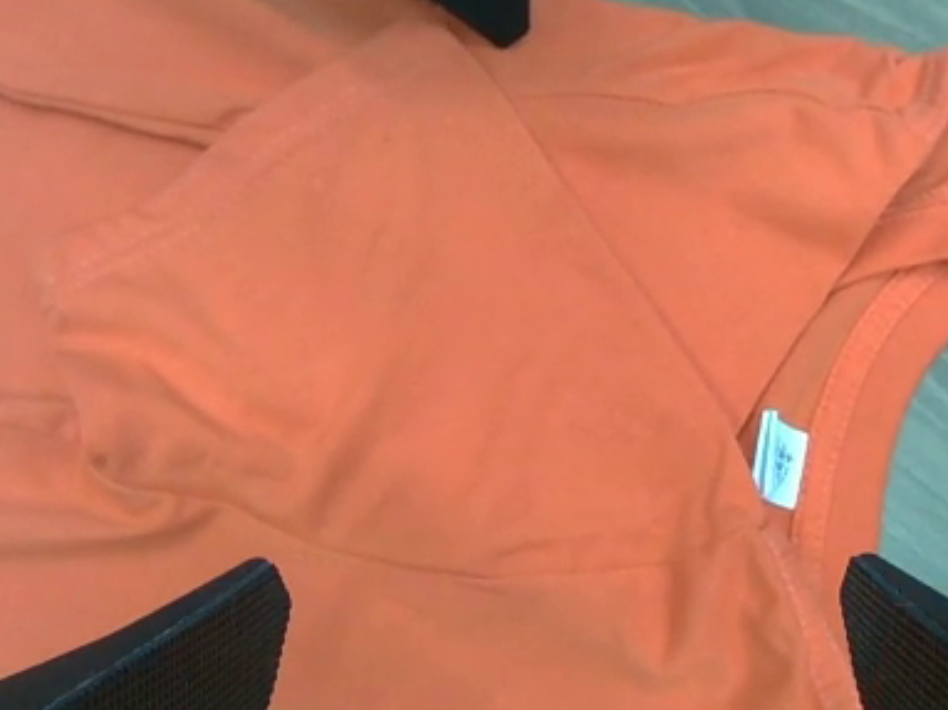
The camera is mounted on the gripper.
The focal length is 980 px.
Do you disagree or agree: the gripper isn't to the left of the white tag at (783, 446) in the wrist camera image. disagree
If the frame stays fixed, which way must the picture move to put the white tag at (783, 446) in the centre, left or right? left
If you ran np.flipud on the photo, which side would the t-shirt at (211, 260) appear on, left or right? left
